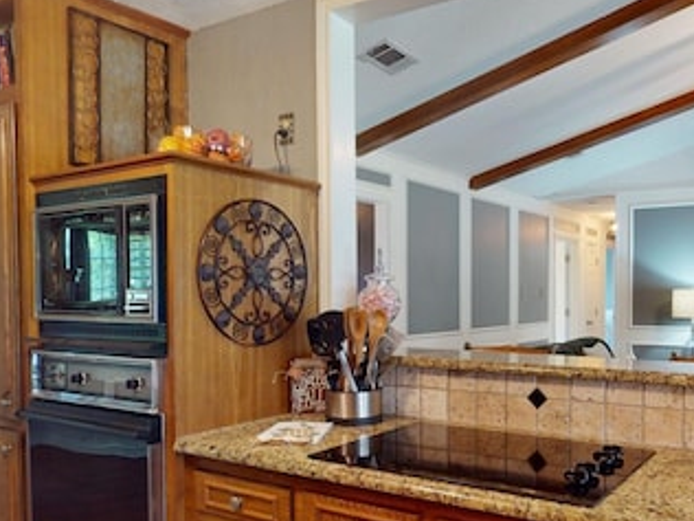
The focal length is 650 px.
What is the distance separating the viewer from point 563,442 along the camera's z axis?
1724mm

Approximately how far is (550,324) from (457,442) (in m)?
6.65

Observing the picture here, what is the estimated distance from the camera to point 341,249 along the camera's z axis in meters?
2.37

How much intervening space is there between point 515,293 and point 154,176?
18.9 feet

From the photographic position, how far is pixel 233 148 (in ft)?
7.14

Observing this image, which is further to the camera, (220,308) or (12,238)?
(12,238)

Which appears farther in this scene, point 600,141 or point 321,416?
point 600,141

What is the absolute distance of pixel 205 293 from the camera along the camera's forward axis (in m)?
1.97

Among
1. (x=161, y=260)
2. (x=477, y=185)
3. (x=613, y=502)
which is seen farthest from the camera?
(x=477, y=185)

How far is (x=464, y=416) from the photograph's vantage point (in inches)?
79.0

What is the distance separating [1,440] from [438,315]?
13.1 ft

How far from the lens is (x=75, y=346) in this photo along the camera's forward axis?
2.18m

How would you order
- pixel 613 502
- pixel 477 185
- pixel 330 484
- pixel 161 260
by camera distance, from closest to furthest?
pixel 613 502
pixel 330 484
pixel 161 260
pixel 477 185

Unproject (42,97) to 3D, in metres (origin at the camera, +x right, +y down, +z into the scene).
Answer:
(-1.01, -0.54, 2.41)

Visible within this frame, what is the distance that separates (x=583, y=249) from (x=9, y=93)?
8061 mm

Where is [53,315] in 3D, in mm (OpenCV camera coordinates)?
(-932, 186, 2231)

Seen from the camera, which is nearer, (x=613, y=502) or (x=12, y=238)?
(x=613, y=502)

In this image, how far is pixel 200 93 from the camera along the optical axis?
9.12 ft

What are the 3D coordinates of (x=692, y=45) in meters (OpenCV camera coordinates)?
(2.27, -1.41, 4.09)

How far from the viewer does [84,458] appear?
205 centimetres

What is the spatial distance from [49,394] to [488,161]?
4.53m

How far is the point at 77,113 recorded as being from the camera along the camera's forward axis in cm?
251

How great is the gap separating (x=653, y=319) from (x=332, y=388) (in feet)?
18.2
